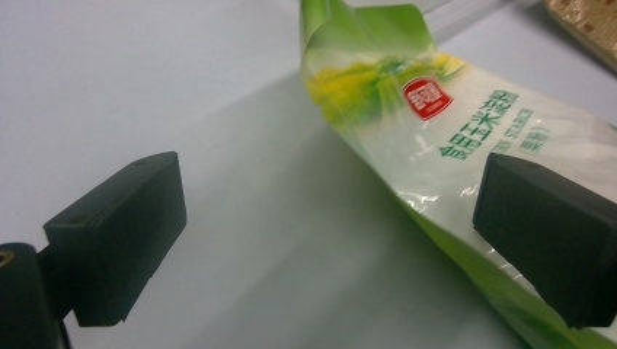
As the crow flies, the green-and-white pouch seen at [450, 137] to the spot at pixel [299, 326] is 10.2 cm.
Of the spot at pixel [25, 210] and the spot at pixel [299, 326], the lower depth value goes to the spot at pixel [299, 326].
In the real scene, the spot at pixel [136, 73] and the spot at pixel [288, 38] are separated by 10.6 cm, point to point.
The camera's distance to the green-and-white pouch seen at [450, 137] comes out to 13.9 cm.
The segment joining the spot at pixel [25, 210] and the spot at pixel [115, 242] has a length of 12.3 cm.
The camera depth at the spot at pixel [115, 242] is 6.6 cm.
